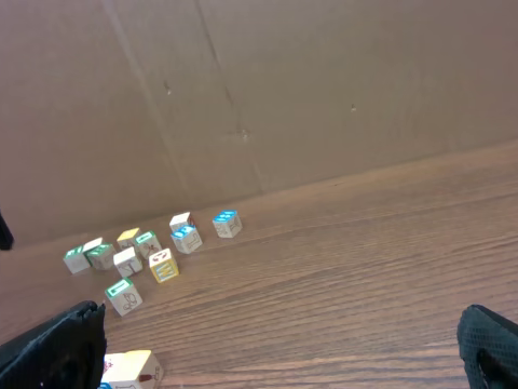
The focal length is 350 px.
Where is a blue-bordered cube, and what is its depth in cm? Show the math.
Position in the image: (185, 237)
Endpoints: (181, 227), (192, 250)
Size in pixels = √((192 - 181)² + (250 - 227)²) = 25 px
Physical size ≈ 4.0 cm
Distance = focal length × physical size / size in pixels = 350 × 4.0 / 25 = 56.0 cm
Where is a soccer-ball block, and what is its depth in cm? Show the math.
Position in the image: (123, 295)
Endpoints: (115, 283), (132, 310)
Size in pixels = √((132 - 115)² + (310 - 283)²) = 32 px
Physical size ≈ 4.0 cm
Distance = focal length × physical size / size in pixels = 350 × 4.0 / 32 = 43.8 cm
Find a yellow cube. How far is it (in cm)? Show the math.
Position in the image: (161, 260)
Endpoints: (156, 252), (169, 278)
Size in pixels = √((169 - 156)² + (278 - 252)²) = 29 px
Physical size ≈ 3.9 cm
Distance = focal length × physical size / size in pixels = 350 × 3.9 / 29 = 47.1 cm
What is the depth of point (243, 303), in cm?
39.7
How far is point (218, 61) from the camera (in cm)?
56.2
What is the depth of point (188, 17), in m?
0.539
